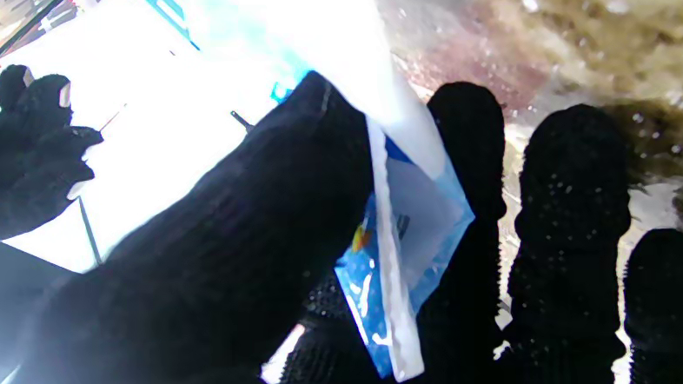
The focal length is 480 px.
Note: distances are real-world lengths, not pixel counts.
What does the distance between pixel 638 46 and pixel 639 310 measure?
0.185ft

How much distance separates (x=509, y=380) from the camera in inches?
3.36

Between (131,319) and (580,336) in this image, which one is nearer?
(131,319)

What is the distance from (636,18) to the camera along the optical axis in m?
0.056

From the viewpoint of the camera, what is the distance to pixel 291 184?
0.241 feet

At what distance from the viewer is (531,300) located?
0.275 feet

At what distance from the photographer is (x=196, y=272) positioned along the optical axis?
0.065 metres

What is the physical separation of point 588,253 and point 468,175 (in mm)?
27

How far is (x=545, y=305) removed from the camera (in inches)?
3.24

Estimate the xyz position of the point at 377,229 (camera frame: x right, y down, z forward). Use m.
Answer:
(0.007, 0.007, 0.085)

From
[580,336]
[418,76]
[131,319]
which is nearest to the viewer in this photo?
[131,319]

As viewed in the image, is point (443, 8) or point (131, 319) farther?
point (443, 8)

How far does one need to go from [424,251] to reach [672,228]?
52mm

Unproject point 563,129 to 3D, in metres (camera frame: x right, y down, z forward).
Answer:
(0.038, -0.011, 0.078)

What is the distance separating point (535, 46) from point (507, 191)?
7.5cm

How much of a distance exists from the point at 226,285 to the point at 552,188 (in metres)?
0.055

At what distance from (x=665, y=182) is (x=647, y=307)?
2.6 centimetres

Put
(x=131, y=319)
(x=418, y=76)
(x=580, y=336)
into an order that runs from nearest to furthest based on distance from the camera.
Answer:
(x=131, y=319), (x=580, y=336), (x=418, y=76)

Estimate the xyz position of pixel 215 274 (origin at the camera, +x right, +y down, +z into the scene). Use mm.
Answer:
(-16, 11, 65)

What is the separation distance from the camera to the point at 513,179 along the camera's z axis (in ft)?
0.438

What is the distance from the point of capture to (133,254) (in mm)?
67

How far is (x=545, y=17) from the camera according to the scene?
0.070 meters

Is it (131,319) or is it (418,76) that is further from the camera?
(418,76)
